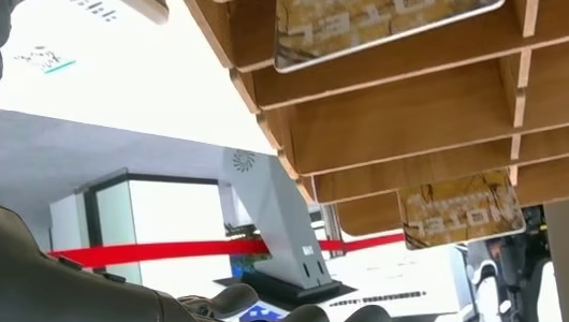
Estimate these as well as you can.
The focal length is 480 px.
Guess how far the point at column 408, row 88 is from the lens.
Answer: About 22.5 cm
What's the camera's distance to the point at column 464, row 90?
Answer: About 21.7 cm
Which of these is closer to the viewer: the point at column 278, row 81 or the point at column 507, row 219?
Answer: The point at column 278, row 81
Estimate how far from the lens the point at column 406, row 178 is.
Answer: About 24.4 cm
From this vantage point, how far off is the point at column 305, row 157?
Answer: About 23.3 cm
